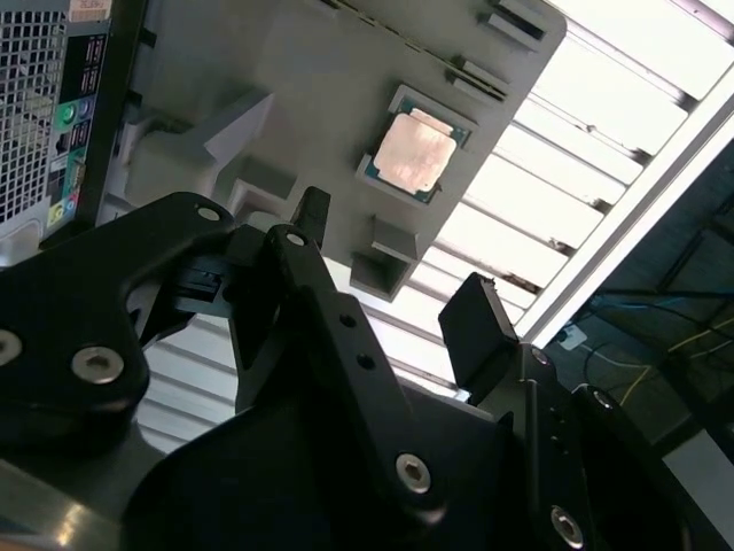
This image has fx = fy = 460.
The camera sees the grey tray at [288, 79] at a depth of 280 mm.
When the spot at [487, 479] and the spot at [158, 78] are compared by camera distance, the farther is the spot at [158, 78].
In camera coordinates, the spot at [210, 136] has a depth of 191 mm.
From the viewpoint of this photo, the spot at [283, 439] is 69 mm away.
The spot at [40, 223] has a depth from the camera of 279 mm.
